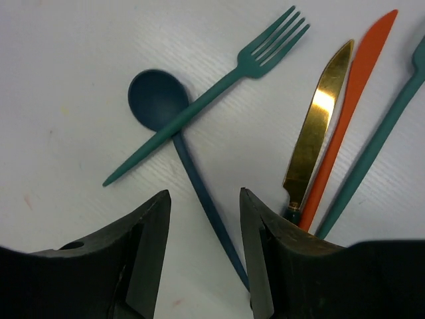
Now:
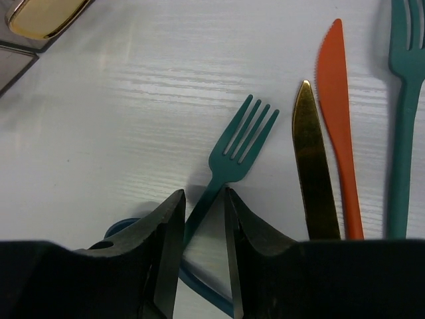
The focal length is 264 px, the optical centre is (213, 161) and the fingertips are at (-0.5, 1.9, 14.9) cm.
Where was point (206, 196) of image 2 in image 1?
[223, 80]
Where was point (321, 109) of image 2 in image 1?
[350, 67]
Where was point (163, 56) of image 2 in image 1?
out of view
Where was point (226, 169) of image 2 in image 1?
[249, 65]
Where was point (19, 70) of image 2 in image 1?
out of view
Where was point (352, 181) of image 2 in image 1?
[343, 130]
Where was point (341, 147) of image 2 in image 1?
[349, 102]
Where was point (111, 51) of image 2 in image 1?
out of view
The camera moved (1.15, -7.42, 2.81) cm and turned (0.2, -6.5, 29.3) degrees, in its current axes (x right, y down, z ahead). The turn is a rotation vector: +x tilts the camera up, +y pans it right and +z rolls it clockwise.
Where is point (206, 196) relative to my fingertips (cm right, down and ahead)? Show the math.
In image 1: (223, 80)
Lens distortion: small
Without the rotation = (223, 80) rotated by (-0.2, 6.5, -29.3) degrees = (211, 79)
Disparity in y = 79 - 196 = -117 px
Pixels from centre = 79 - 161 = -82 px
Depth = (focal length * move down - pixels from centre * move ahead) / disparity = (264 * (-7.42) - (-82) * 2.81) / (-117) = (-1958.88 - (-230.42)) / (-117) = -1728.46 / (-117) = 14.8 cm
Right of the camera = (x - centre x) * depth / focal length = (206 - 213) * 14.8 / 264 = -0.4 cm
Down from the camera = (y - centre y) * depth / focal length = (196 - 161) * 14.8 / 264 = 2.0 cm
From the fingertips = (right, down, depth) - fingertips = (-0.4, 2.0, 14.8) - (-0.5, 1.9, 14.9) = (0.1, 0.1, -0.1) cm
Between the fingers? yes
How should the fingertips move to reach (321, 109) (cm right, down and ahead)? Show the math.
In image 1: (350, 67)
Lens distortion: small
Without the rotation = (350, 67) rotated by (-0.2, 6.5, -29.3) degrees = (320, -3)
Disparity in y = -3 - 109 = -112 px
Pixels from centre = -3 - 161 = -164 px
Depth = (focal length * move down - pixels from centre * move ahead) / disparity = (264 * (-7.42) - (-164) * 2.81) / (-112) = (-1958.88 - (-460.84)) / (-112) = -1498.04 / (-112) = 13.4 cm
Right of the camera = (x - centre x) * depth / focal length = (321 - 213) * 13.4 / 264 = 5.5 cm
Down from the camera = (y - centre y) * depth / focal length = (109 - 161) * 13.4 / 264 = -2.6 cm
From the fingertips = (right, down, depth) - fingertips = (5.5, -2.6, 13.4) - (-0.5, 1.9, 14.9) = (6.0, -4.5, -1.5) cm
Between the fingers? no
